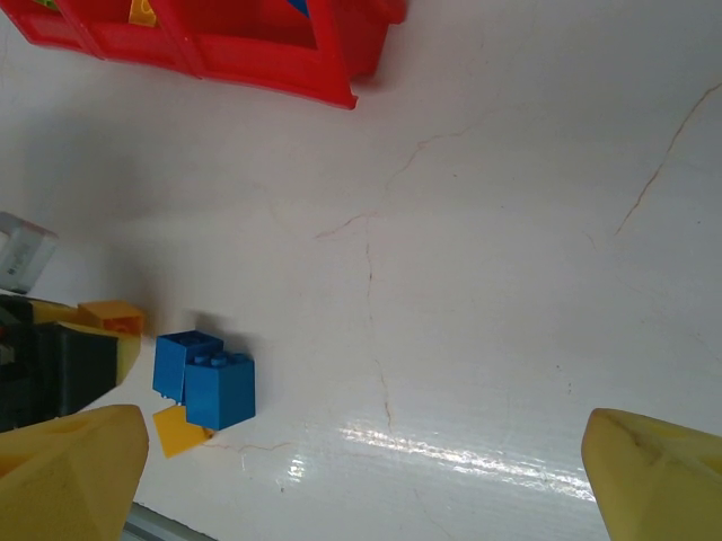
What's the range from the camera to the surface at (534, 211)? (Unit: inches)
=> I'd estimate 8.1 inches.
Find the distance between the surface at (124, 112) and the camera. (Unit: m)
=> It's roughly 0.375 metres from the lens.
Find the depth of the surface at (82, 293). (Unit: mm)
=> About 412 millimetres from the camera.
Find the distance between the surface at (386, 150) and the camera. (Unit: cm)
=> Its depth is about 24.4 centimetres.
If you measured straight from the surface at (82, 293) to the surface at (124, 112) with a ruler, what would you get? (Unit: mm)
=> Estimated: 171 millimetres.
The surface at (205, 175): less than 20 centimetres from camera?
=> No
